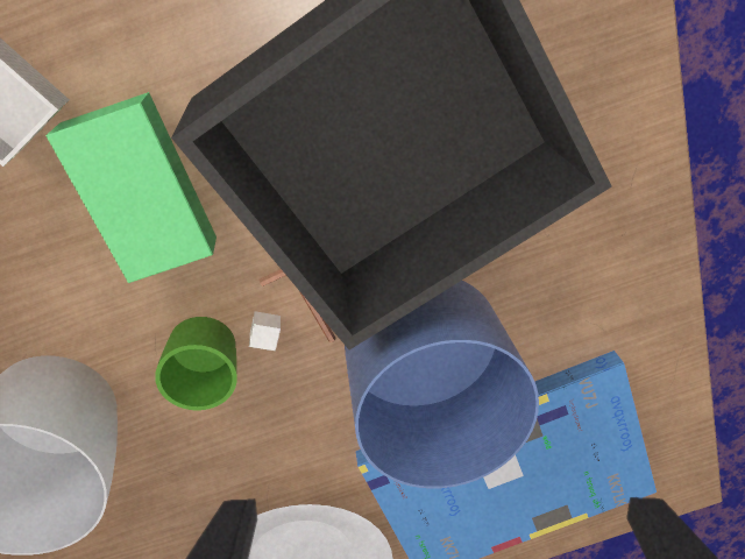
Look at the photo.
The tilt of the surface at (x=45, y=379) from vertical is 9°.
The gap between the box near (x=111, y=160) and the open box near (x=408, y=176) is 23 mm.
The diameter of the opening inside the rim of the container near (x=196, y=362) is 50 mm.
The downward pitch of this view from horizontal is 62°.
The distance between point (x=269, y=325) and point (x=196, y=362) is 71 mm.
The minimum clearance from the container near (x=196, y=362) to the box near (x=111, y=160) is 52 mm.
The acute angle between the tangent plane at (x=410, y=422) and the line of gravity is 1°.
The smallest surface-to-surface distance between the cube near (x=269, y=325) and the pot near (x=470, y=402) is 53 mm.
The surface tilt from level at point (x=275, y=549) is 0°.
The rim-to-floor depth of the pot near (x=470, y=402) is 92 mm.
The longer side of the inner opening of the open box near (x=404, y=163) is 172 mm.
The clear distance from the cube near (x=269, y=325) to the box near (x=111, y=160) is 67 mm.
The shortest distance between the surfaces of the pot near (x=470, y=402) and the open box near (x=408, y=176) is 23 mm.
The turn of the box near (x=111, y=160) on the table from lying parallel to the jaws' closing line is 74°.
